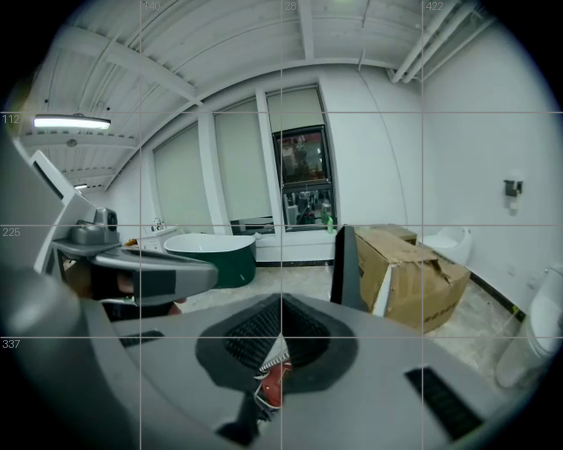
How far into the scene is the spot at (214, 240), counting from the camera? 1.71 metres
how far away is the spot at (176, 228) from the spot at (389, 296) 2.89 metres
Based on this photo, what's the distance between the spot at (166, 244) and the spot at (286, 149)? 2.09 metres
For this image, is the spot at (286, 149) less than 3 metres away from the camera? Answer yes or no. yes
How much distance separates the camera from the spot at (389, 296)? 0.48 metres
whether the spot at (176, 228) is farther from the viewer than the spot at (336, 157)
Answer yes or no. yes
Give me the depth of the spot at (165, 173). 2.04 metres
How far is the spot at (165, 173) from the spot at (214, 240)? 1.93 metres
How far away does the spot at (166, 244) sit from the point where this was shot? 1.37 metres
